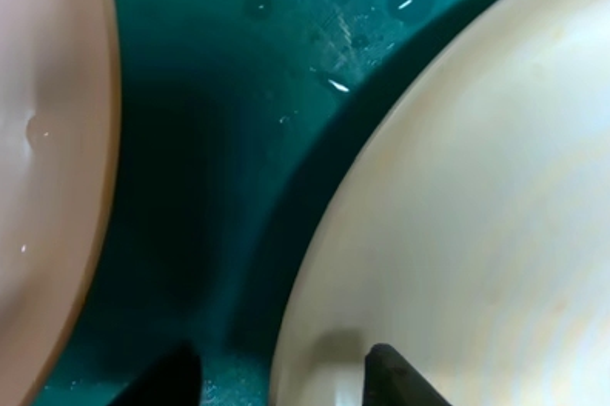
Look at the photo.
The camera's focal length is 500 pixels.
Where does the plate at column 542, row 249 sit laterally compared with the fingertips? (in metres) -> Right: 0.055 metres
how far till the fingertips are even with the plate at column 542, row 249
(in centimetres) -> 1.7 centimetres
